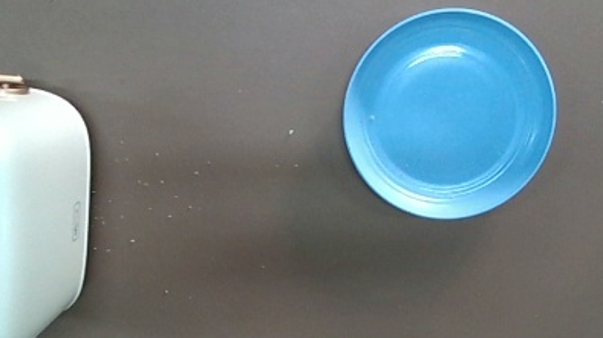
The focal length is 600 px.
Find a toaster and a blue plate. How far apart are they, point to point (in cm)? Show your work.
Toaster: pixel (2, 144), depth: about 43.7 cm
Blue plate: pixel (452, 92), depth: about 56.8 cm
Gap across the image: about 36.7 cm
Depth gap = 56.8 - 43.7 = 13.1 cm
Distance = sqrt(gap across the image^2 + depth gap^2) = sqrt(36.7^2 + 13.1^2) = 39.0 cm
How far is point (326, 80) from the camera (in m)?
0.57
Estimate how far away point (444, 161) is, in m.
0.58
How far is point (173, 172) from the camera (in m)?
0.59
